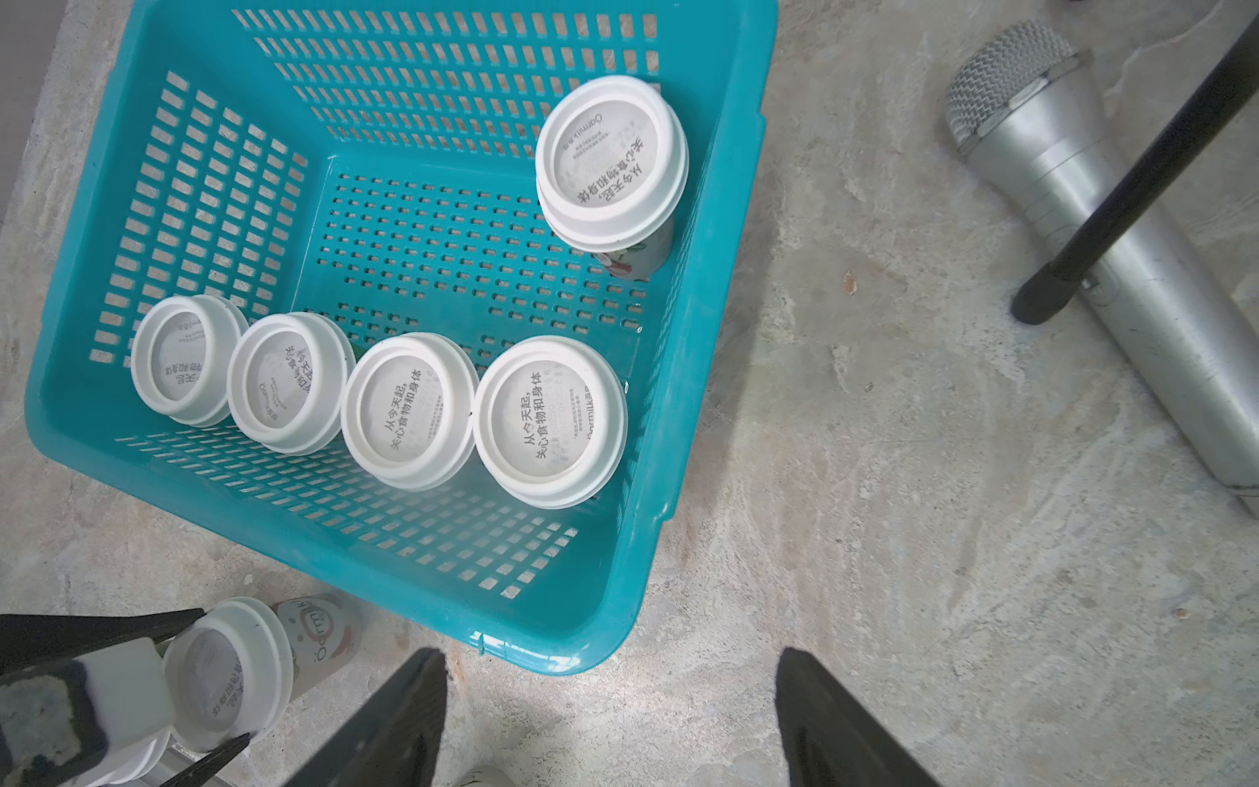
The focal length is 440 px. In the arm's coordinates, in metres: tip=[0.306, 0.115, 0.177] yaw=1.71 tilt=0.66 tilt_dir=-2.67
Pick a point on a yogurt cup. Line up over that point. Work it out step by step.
Yogurt cup: at (614, 157)
Where the gripper would land: (683, 555)
Gap right in the image ~ -0.023 m
Gap up in the image ~ 0.182 m
Image right, in the arm's axes = (cos(yaw), sin(yaw)) = (cos(1.71), sin(1.71)) = (-0.139, 0.990)
Image up, in the arm's axes = (-sin(yaw), cos(yaw)) = (-0.990, -0.139)
Move = gap right * image right + gap up * image up = -0.023 * (-0.139, 0.990) + 0.182 * (-0.990, -0.139) = (-0.177, -0.048) m
New position = tip + move = (0.306, 0.115) + (-0.177, -0.048) = (0.129, 0.067) m
Distance to move = sqrt((-0.177)**2 + (-0.048)**2) = 0.183 m
Lined up before moving (within 0.02 m)? 0.183 >= 0.02, so no
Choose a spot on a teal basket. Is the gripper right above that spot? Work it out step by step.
Teal basket: at (308, 168)
Where the gripper would land: (683, 555)
Gap right in the image ~ -0.274 m
Gap up in the image ~ 0.257 m
Image right, in the arm's axes = (cos(yaw), sin(yaw)) = (cos(1.71), sin(1.71)) = (-0.139, 0.990)
Image up, in the arm's axes = (-sin(yaw), cos(yaw)) = (-0.990, -0.139)
Move = gap right * image right + gap up * image up = -0.274 * (-0.139, 0.990) + 0.257 * (-0.990, -0.139) = (-0.216, -0.307) m
New position = tip + move = (0.306, 0.115) + (-0.216, -0.307) = (0.090, -0.192) m
Distance to move = sqrt((-0.216)**2 + (-0.307)**2) = 0.375 m
Lined up (within 0.02 m)? 0.375 >= 0.02, so no
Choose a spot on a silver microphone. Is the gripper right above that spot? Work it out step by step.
Silver microphone: at (1025, 116)
Where the gripper would land: (683, 555)
Gap right in the image ~ 0.157 m
Gap up in the image ~ 0.189 m
Image right, in the arm's axes = (cos(yaw), sin(yaw)) = (cos(1.71), sin(1.71)) = (-0.139, 0.990)
Image up, in the arm's axes = (-sin(yaw), cos(yaw)) = (-0.990, -0.139)
Move = gap right * image right + gap up * image up = 0.157 * (-0.139, 0.990) + 0.189 * (-0.990, -0.139) = (-0.209, 0.129) m
New position = tip + move = (0.306, 0.115) + (-0.209, 0.129) = (0.097, 0.244) m
Distance to move = sqrt((-0.209)**2 + 0.129**2) = 0.246 m
Lined up (within 0.02 m)? 0.246 >= 0.02, so no
